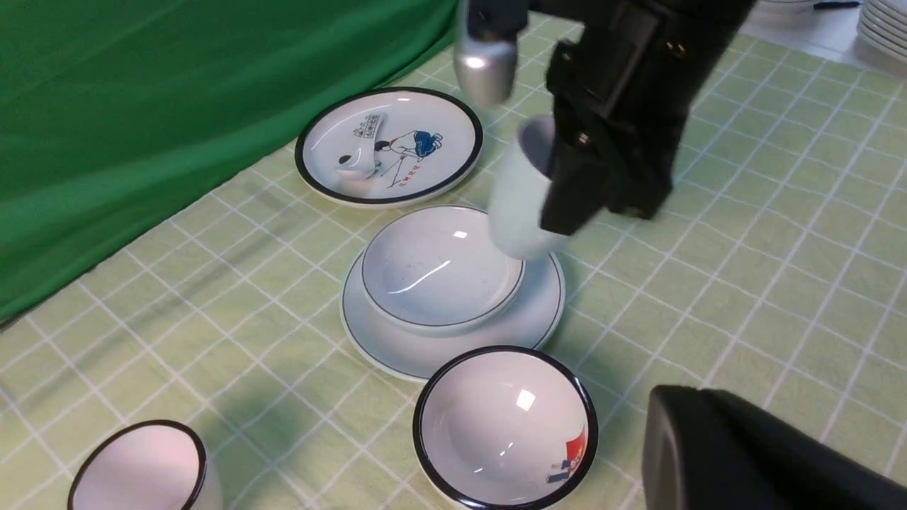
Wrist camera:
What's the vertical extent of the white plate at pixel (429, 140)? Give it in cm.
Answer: 2 centimeters.
